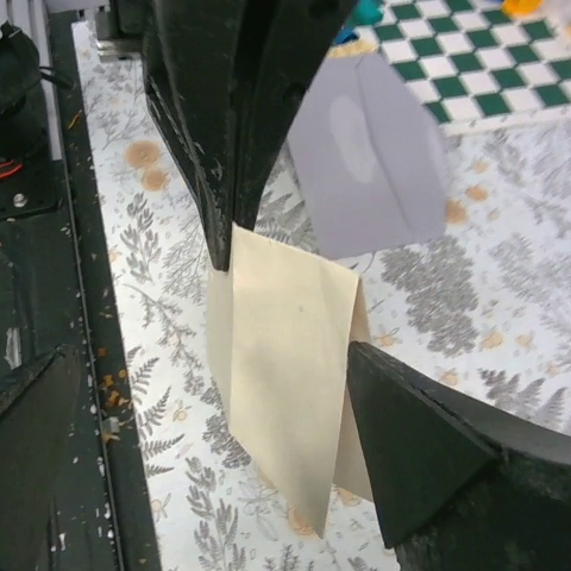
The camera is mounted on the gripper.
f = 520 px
Q1. In the left-right direction, how far is the envelope at <371, 156> from the fingers in metres? Return JSON. Count right as positive.
A1. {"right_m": 0.161}

Q2. How far in front of the end effector tip, along its axis, is the envelope at <371, 156> in metres? Return JSON.
A2. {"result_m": 0.360}

